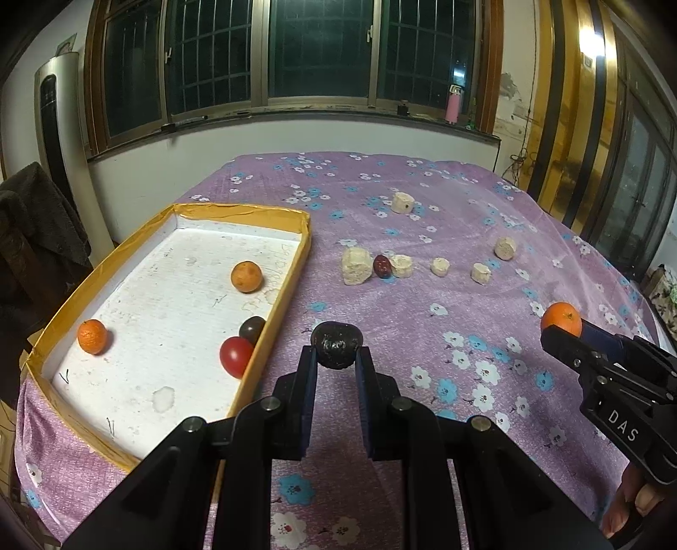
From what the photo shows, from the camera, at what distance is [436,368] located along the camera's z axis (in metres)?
0.195

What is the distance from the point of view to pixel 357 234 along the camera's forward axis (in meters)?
0.343

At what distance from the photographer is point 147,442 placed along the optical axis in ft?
0.409

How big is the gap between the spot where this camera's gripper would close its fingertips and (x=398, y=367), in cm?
8.7

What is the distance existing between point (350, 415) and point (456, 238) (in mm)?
299

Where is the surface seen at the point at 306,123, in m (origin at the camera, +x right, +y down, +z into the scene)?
(-0.151, -0.825, 1.134)

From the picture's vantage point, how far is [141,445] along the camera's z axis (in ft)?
0.398

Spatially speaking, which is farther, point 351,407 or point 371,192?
point 371,192

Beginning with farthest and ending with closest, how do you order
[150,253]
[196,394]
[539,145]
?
[539,145] → [150,253] → [196,394]

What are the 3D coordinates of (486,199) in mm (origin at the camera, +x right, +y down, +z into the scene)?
(328, -190, 478)

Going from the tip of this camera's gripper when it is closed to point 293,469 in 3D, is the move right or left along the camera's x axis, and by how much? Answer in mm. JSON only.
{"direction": "left", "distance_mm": 26}

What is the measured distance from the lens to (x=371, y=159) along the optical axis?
0.658 meters

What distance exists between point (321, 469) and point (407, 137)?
1.419 meters

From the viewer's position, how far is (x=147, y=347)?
0.611ft

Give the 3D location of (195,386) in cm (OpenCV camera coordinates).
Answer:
(-10.7, 7.6, 16.9)

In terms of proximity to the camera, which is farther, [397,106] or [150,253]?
[397,106]

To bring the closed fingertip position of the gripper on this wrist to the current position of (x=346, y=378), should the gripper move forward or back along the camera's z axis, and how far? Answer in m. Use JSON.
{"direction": "forward", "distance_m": 0.057}

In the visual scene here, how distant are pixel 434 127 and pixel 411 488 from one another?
4.845ft

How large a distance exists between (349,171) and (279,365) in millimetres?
507

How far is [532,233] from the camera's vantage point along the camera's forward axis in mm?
377

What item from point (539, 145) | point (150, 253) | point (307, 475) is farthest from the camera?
point (539, 145)

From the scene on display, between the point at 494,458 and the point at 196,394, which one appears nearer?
the point at 494,458

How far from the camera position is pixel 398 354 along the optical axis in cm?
20.5

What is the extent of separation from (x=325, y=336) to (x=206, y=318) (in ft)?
0.492

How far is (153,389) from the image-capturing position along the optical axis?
158 mm

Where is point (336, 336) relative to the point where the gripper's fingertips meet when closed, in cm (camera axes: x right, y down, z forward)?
(0.0, -1.0, -0.7)

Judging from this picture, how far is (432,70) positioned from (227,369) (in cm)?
170.7
